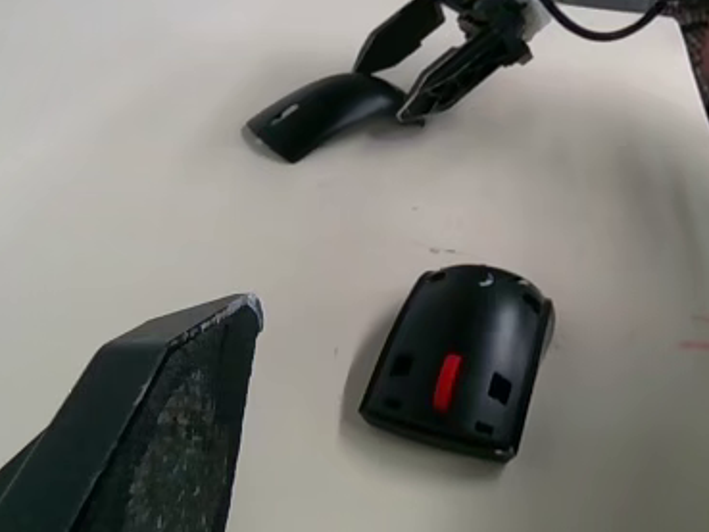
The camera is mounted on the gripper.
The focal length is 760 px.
**Distance from camera: which is greater, pixel x=456, y=162 or pixel x=306, y=290?**
Pixel x=456, y=162.

**Distance from camera: which is greater, pixel x=631, y=404 or pixel x=565, y=141?**
Pixel x=565, y=141.

**how far is pixel x=456, y=162 from pixel x=506, y=509 in real life
Give it in cm. Roughly is fine. Write numbers in words.**
Twenty-four centimetres.

**Using depth, how far is pixel x=565, y=141 from pixel x=306, y=290 in cm? Roughly is fine. Write numbers in words.**
Twenty-one centimetres.

**What's the distance to pixel x=506, y=509 from the camera position in cm? Roughly is fine. Write numbers in words.**
Twenty-five centimetres.

**So is pixel x=569, y=442 further from the camera than 60 centimetres, would you say? Yes or no?**
No.

**Depth of pixel x=483, y=417 from the viewer in cm? Roughly is fine. Write numbers in words.**
Twenty-five centimetres.

